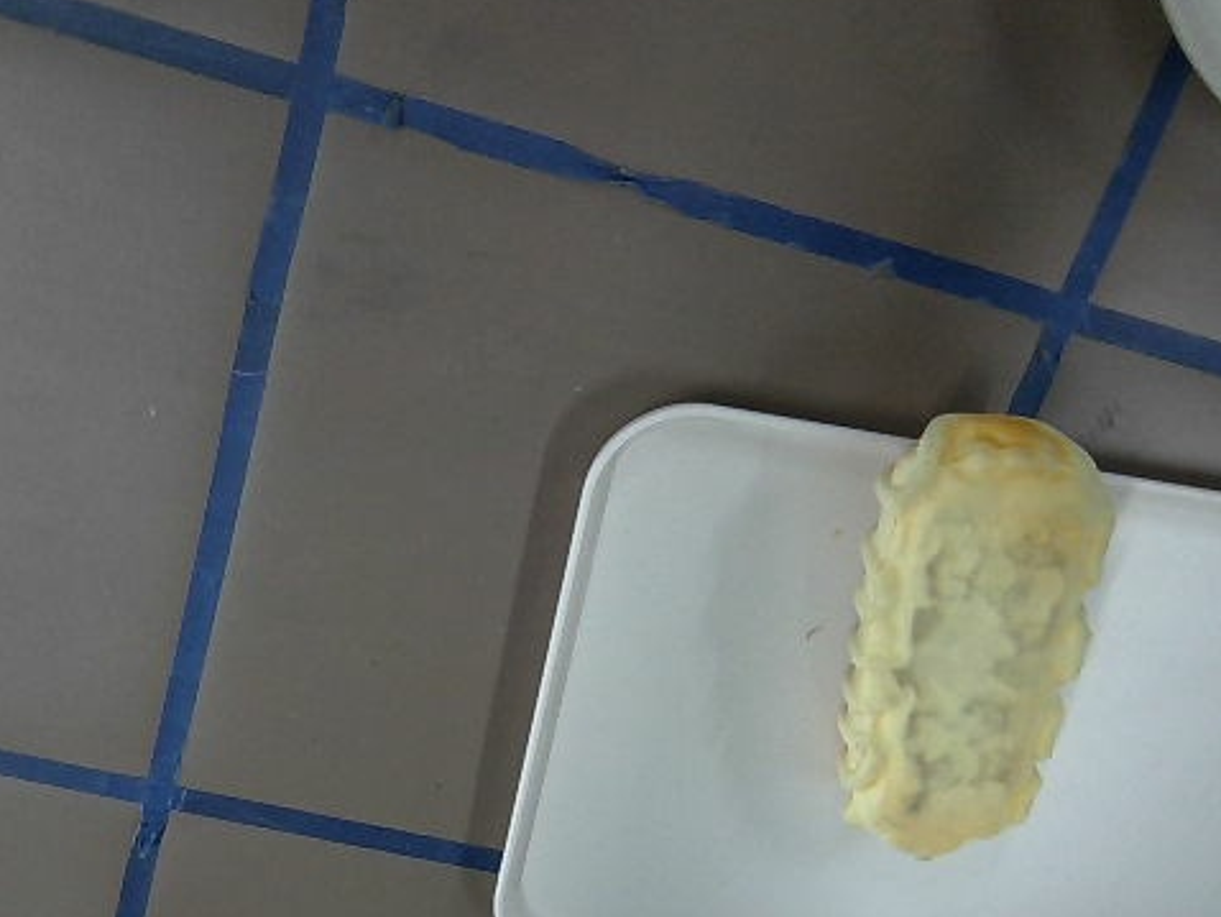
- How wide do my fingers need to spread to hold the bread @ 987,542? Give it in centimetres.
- 6.6 centimetres
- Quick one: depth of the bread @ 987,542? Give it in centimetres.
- 33.7 centimetres
